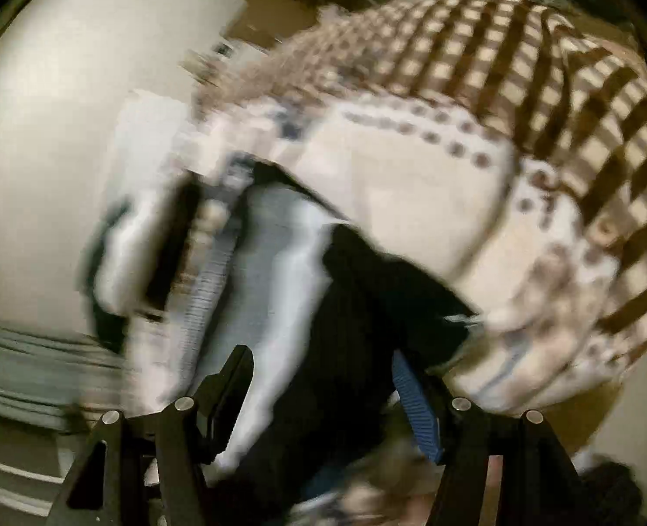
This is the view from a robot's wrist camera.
How much farther from the viewer is the spot at pixel (284,95) than the spot at pixel (285,155)? 2in
What is the true 3D distance from the spot at pixel (410,202) to the spot at pixel (255,152)? 10in
How far is it from the spot at pixel (285,155) over to the spot at pixel (447,145)? 7in
What's the range from the camera to the spot at pixel (113,155)? 47in
Find the distance between the spot at pixel (410,202) and the camera. 7in
Need depth of the spot at pixel (255,152) from the camera. 14in
Depth to the spot at pixel (144,367), please. 29in
